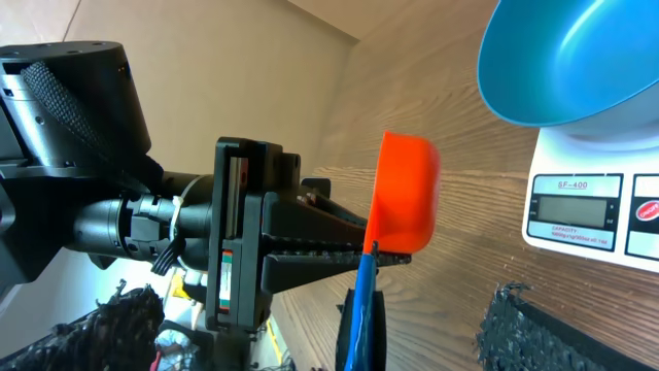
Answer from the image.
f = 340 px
[request] Placing a thin print of this photo face down on a lightbox and looking down through the paper, which side would the scale seen at <591, 207> appear on: right or left?
[reply] left
[request] Which way should the display slide to reach the nearer side edge of the photo, right or left?
[reply] right
